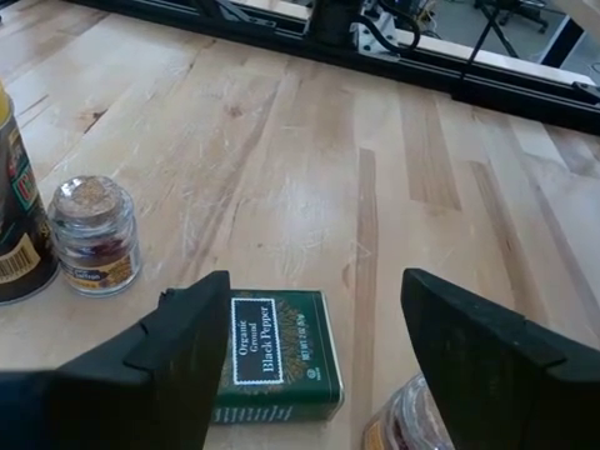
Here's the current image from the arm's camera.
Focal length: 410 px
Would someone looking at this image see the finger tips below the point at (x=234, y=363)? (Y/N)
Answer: N
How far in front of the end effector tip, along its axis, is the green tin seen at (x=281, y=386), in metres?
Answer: 0.04
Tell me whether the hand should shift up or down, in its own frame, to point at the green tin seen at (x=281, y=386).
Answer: down
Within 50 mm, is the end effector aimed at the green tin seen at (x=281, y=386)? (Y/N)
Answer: N
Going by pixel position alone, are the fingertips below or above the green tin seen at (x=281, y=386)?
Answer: above
